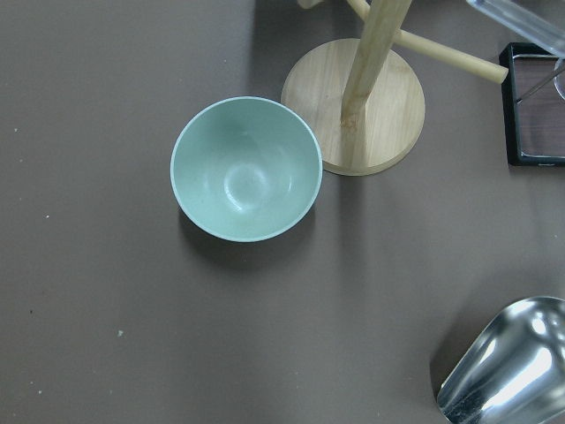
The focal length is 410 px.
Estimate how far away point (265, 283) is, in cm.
39.7
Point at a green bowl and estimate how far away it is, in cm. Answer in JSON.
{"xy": [245, 161], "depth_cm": 41.2}
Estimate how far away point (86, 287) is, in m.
0.395
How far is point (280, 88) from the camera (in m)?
0.438
